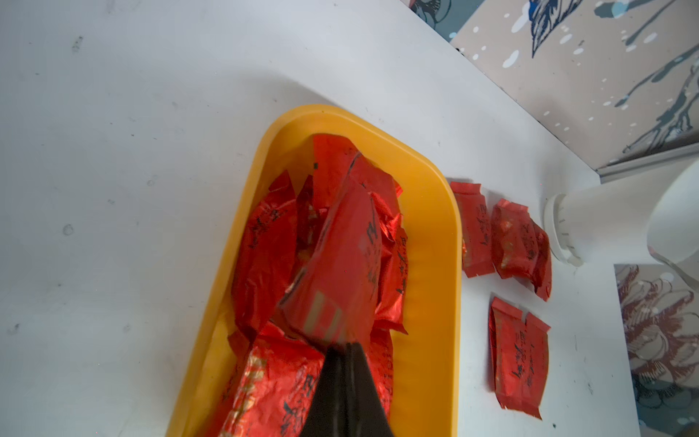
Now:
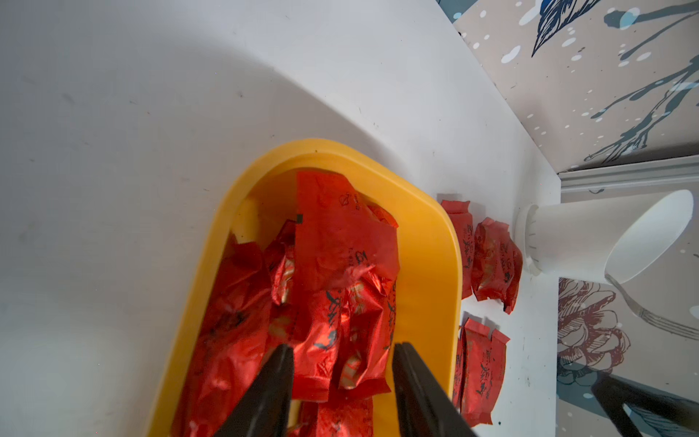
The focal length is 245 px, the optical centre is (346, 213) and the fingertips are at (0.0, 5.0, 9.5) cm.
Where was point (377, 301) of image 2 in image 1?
[386, 247]
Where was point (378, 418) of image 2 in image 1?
[397, 360]
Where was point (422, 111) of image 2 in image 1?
[424, 110]
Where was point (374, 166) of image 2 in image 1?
[368, 126]
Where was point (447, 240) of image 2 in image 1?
[443, 195]
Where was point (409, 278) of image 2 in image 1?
[417, 237]
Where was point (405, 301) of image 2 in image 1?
[415, 257]
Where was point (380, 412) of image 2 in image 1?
[400, 356]
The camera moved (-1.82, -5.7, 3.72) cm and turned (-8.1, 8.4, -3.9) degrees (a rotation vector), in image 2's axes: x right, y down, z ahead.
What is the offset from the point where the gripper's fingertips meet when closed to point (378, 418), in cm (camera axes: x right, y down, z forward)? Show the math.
Same point in image 1: (397, 360)
Lens distortion: small
Corrected for the turn = (397, 360) rotated by (8.1, -8.4, 3.9) degrees = (350, 316)
Parallax in y = 316 - 418 = -102 px
Pixels from centre = 316 - 213 = 103 px
Depth = (focal length × move down - pixels from centre × move ahead) / parallax = (245 × (-5.7) - 103 × 3.72) / (-102) = (-1396.5 - 383.16) / (-102) = -1779.66 / (-102) = 17.4 cm
Right of the camera ≈ 2.3 cm
Down from the camera ≈ 13.6 cm
From the fingertips = (right, down, depth) - fingertips = (2.3, 13.6, 17.4) - (0.0, 5.0, 9.5) = (2.3, 8.6, 7.9) cm
Would closing now pinch that exact spot? no
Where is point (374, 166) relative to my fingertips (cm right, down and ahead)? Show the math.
Same point in image 1: (368, 126)
Lens distortion: small
Corrected for the turn = (368, 126) rotated by (8.1, -8.4, 3.9) degrees = (340, 86)
Parallax in y = 86 - 166 = -80 px
Pixels from centre = 86 - 213 = -127 px
Depth = (focal length × move down - pixels from centre × move ahead) / parallax = (245 × (-5.7) - (-127) × 3.72) / (-80) = (-1396.5 - (-472.44)) / (-80) = -924.06 / (-80) = 11.6 cm
Right of the camera = (x - centre x) × depth / focal length = (374 - 346) × 11.6 / 245 = 1.3 cm
Down from the camera = (y - centre y) × depth / focal length = (166 - 213) × 11.6 / 245 = -2.2 cm
From the fingertips = (right, down, depth) - fingertips = (1.3, -2.2, 11.6) - (0.0, 5.0, 9.5) = (1.3, -7.2, 2.1) cm
Would closing now pinch that exact spot? no
